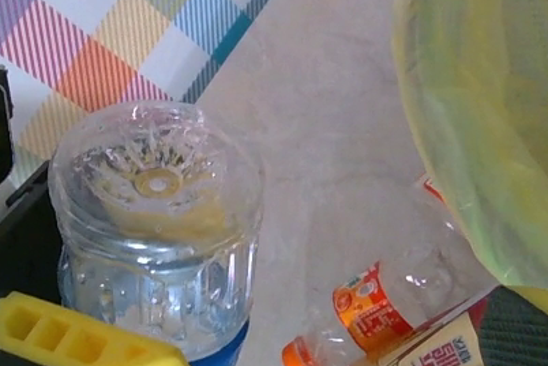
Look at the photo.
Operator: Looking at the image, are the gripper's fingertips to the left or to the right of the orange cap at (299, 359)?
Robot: Left.
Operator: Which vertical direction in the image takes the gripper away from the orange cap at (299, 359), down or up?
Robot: Up.
